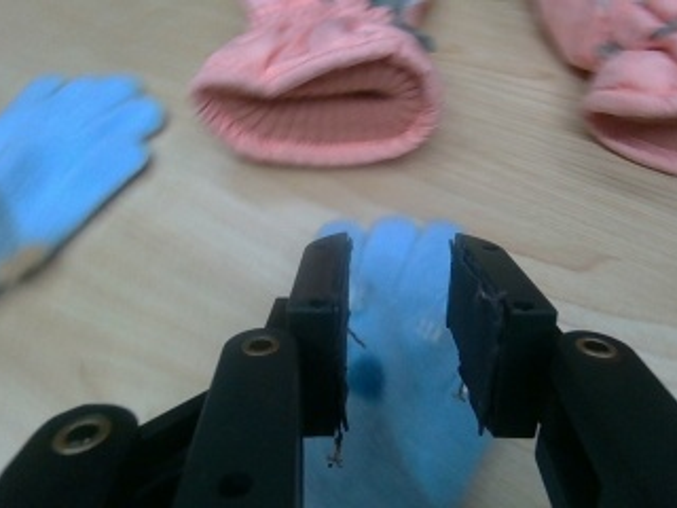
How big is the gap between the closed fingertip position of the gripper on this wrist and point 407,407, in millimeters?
37

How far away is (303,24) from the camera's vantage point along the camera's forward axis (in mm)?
183

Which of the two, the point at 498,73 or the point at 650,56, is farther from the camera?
the point at 498,73

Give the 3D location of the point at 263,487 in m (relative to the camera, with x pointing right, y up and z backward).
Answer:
(-0.008, -0.024, -0.047)

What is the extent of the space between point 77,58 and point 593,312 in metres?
0.276

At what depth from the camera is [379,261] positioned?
0.167m

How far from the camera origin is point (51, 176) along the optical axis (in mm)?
196

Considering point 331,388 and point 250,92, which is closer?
point 331,388

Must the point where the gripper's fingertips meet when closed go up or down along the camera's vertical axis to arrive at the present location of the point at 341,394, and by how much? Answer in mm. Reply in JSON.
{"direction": "down", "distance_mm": 18}

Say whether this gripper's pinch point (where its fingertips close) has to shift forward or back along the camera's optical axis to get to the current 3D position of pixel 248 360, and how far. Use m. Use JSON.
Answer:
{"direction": "back", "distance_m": 0.043}

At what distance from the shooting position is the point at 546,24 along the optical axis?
0.235m

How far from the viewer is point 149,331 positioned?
0.546ft

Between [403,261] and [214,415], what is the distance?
0.385ft

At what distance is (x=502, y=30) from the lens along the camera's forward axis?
251mm

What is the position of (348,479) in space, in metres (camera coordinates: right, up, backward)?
(0.002, -0.055, -0.111)

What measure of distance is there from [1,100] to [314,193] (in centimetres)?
16.8

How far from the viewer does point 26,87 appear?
233 mm

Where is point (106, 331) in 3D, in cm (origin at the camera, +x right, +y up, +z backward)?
(-8.3, -2.8, -16.7)

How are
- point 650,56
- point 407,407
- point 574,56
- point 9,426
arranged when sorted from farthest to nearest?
point 574,56, point 650,56, point 9,426, point 407,407

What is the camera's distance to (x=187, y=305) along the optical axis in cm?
17.1

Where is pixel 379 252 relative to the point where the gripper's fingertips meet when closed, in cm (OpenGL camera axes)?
(0.2, 0.7, -5.7)

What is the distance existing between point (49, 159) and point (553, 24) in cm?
24.7

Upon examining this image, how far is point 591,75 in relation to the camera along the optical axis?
0.230m

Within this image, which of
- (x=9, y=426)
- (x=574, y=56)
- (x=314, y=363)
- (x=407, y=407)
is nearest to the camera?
(x=314, y=363)

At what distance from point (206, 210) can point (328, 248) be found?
0.357 feet

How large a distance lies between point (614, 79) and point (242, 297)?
0.171m

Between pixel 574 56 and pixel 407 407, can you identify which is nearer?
pixel 407 407
